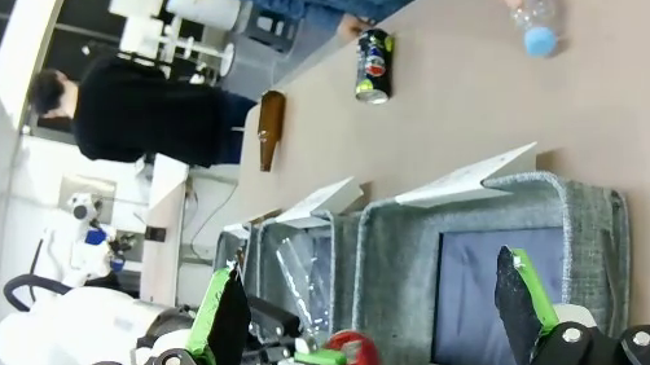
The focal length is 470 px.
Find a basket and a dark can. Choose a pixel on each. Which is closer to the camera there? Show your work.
Basket: at (584, 231), depth ≈ 31.6 cm
Dark can: at (376, 65), depth ≈ 71.9 cm
Comparison: 31.6 < 71.9
Closer to the camera: basket
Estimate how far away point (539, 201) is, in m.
0.431
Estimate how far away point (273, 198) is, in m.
1.069
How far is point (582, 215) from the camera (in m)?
0.318
